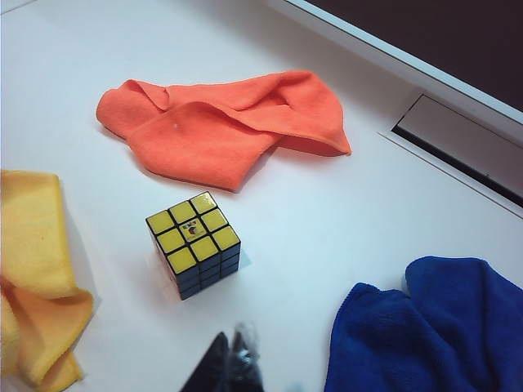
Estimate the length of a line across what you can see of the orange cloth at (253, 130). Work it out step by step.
Real size ≈ 24.2 cm
Opposite edges: (123, 138), (342, 126)
Size in pixels = √((342 − 123)² + (138 − 126)²) = 219 px
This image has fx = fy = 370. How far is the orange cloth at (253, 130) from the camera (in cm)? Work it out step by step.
Distance = focal length × real size ÷ size in pixels = 370 × 24.2 ÷ 219 = 40.9 cm
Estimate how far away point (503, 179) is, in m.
0.440
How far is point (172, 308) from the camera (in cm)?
32.0
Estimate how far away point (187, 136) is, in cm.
41.0
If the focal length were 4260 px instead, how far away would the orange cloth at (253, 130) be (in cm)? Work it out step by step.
Distance = focal length × real size ÷ size in pixels = 4260 × 24.2 ÷ 219 = 470.7 cm
